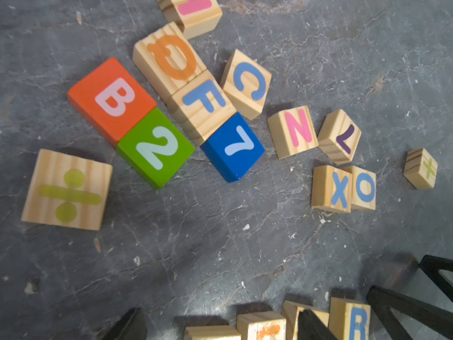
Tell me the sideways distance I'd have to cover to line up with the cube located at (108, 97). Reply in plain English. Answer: From here, 2.1 inches left.
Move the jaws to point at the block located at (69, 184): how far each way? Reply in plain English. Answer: About 2.7 inches left and 1.8 inches up.
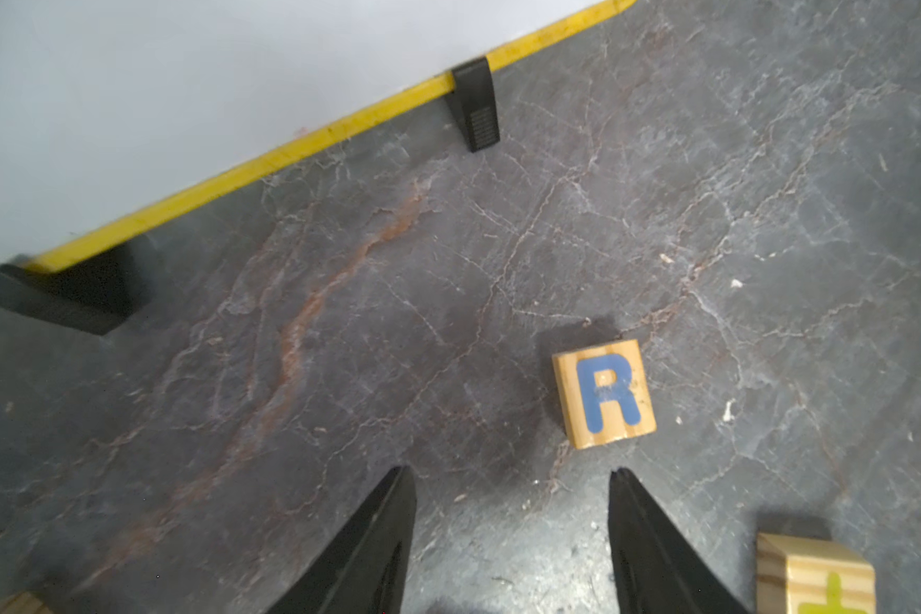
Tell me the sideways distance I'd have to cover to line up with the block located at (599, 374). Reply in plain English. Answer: From here, 1.3 inches right.
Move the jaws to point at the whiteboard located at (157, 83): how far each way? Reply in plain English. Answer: About 3.6 inches left and 3.6 inches up.
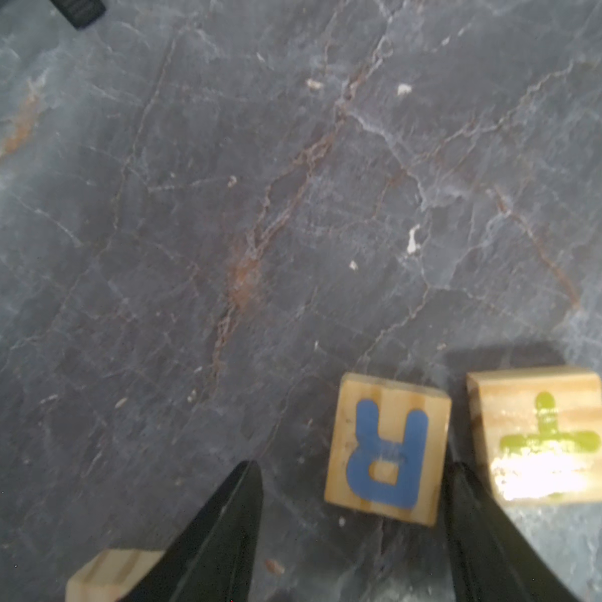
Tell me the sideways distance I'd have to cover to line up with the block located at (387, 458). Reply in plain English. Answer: From here, 0.4 inches right.
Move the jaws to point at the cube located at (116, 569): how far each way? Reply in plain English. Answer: About 2.6 inches left and 0.8 inches down.
